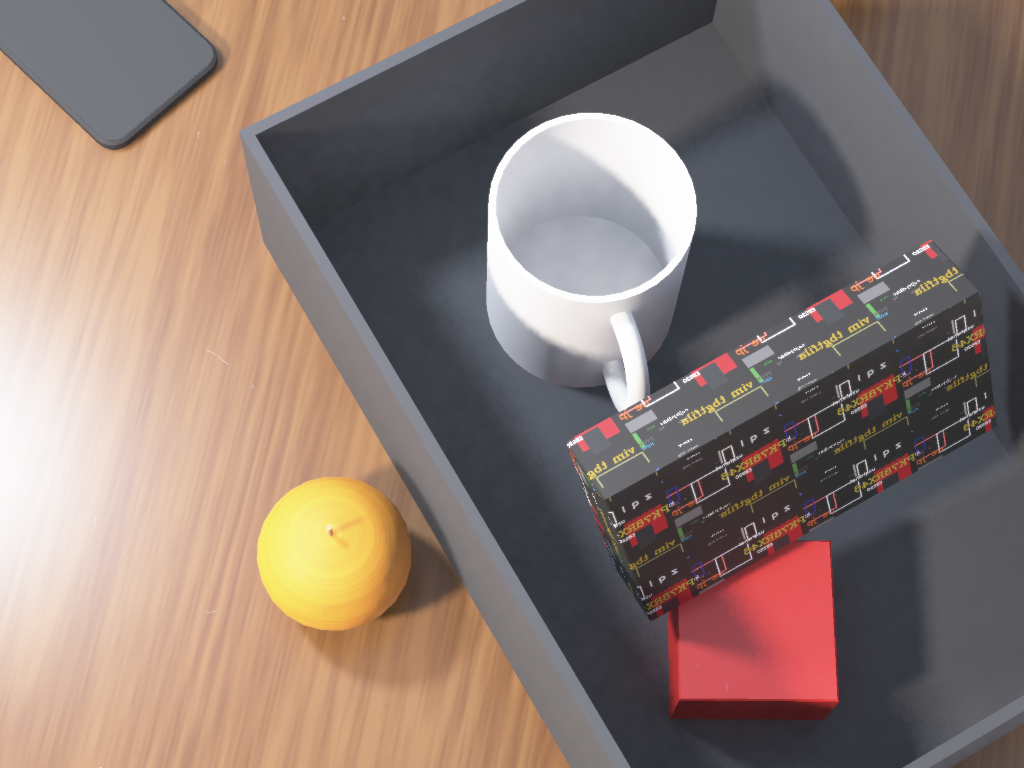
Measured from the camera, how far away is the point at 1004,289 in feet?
3.018

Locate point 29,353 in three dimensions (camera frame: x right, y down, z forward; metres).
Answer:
(-0.230, -0.015, 1.014)

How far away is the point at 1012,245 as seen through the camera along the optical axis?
1.044m

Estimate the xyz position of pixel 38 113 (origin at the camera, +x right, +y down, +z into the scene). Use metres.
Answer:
(-0.236, -0.135, 1.058)

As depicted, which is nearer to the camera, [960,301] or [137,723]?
[960,301]

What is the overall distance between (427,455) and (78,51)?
32.0cm

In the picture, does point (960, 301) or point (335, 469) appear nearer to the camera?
point (960, 301)

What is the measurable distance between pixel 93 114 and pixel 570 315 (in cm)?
28.2

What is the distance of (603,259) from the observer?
102.9cm

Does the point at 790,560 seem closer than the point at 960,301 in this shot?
No

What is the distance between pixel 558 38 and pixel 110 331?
25.6 centimetres

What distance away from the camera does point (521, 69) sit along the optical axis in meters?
1.009

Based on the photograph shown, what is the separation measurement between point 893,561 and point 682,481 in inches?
6.61

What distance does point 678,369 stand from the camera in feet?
3.330

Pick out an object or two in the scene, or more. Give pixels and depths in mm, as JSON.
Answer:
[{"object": "box", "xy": [789, 429], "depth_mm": 872}]

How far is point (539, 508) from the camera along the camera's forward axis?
3.248 feet

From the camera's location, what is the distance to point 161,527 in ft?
3.236

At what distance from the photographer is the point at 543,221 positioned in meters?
1.034
